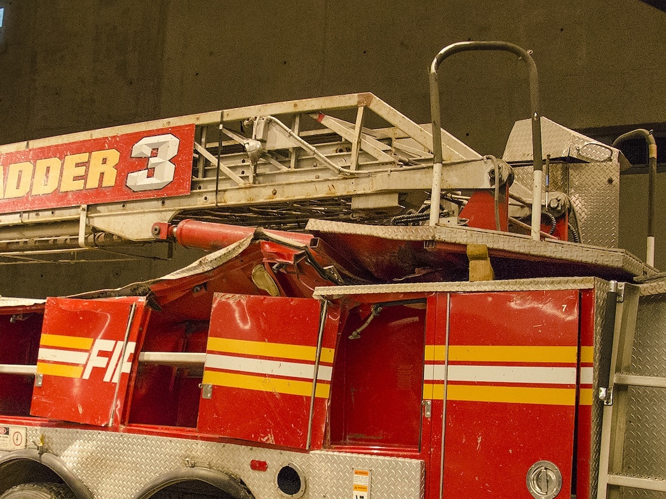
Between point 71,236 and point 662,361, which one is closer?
point 662,361

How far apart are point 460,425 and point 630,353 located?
2.79 ft

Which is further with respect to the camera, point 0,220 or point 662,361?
point 0,220

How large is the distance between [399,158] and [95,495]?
3.00 meters

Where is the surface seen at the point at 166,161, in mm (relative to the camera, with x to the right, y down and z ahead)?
(-1208, -637, 6567)

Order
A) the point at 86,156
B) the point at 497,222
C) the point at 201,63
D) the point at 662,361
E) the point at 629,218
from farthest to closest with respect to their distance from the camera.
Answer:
the point at 201,63 → the point at 629,218 → the point at 86,156 → the point at 497,222 → the point at 662,361

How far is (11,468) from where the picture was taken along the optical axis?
6.36m

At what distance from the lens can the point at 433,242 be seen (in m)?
4.92

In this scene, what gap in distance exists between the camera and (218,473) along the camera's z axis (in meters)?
5.19

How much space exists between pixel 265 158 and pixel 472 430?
287 centimetres

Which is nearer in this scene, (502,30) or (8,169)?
(8,169)

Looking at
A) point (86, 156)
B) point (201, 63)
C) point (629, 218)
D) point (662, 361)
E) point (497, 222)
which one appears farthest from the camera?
point (201, 63)

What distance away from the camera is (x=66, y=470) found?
5.92m

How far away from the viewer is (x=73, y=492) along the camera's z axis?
5945mm

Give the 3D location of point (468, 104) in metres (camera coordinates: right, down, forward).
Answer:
(1.55, -1.68, 11.06)

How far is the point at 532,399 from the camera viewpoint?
4.35 m

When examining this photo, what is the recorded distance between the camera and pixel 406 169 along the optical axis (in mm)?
5869

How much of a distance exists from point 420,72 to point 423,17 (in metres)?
0.68

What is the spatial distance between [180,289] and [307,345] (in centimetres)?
120

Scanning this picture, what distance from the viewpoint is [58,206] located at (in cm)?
698

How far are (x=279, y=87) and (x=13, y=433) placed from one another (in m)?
6.73

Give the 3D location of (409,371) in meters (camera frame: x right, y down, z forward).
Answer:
(0.43, 0.70, 5.27)

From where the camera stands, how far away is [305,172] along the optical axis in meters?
6.31
